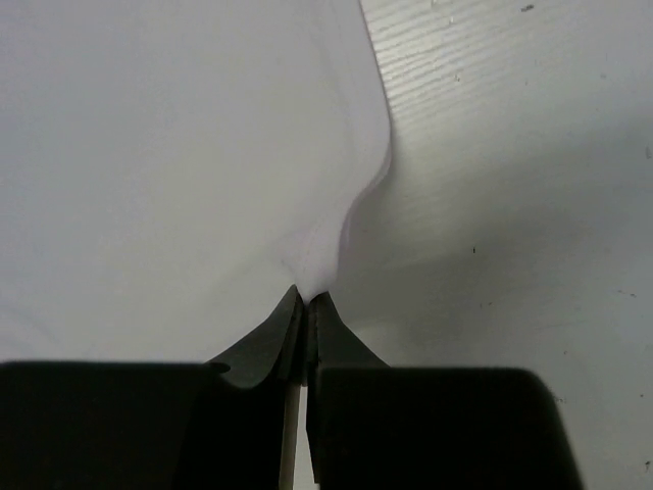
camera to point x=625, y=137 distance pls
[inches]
The camera is 6 in from point x=625, y=137.
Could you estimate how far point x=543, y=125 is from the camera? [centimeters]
16 cm.
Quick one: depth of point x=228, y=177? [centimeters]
Roughly 20 cm from the viewpoint.
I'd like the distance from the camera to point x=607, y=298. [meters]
The camera is 0.17 m from point x=607, y=298.
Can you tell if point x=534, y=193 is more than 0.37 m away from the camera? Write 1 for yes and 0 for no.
0
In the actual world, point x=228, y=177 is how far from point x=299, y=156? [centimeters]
roughly 4 cm
